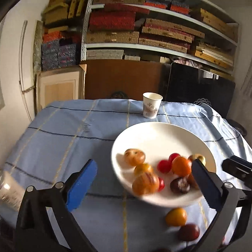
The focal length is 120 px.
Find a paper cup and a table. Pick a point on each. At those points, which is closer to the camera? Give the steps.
Paper cup: pixel (152, 105), depth ~ 42.0 cm
Table: pixel (68, 135), depth ~ 31.1 cm
Compare the depths: 31.1 < 42.0
Closer to the camera: table
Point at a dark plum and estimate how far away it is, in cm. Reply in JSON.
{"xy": [180, 185], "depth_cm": 20.5}
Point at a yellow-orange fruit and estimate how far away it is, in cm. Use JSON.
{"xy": [176, 216], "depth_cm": 14.9}
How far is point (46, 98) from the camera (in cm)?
97.2
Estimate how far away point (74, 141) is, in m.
0.298
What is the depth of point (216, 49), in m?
1.072
